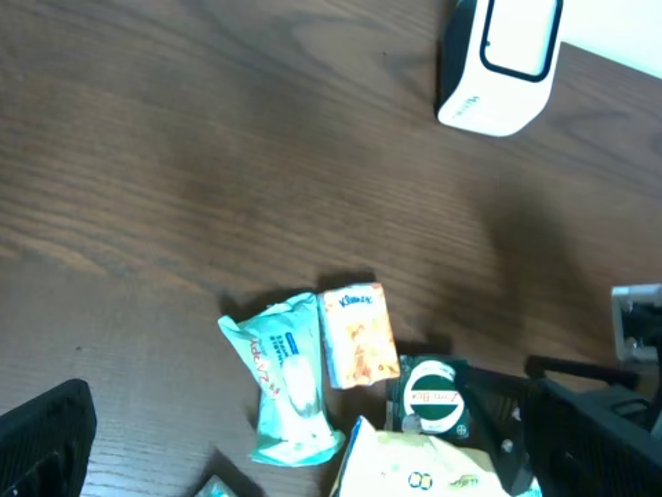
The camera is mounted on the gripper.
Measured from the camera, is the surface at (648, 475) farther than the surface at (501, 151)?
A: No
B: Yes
A
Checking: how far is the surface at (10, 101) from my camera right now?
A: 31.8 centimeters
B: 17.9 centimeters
A
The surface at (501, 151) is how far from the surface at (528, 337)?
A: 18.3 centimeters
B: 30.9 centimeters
A
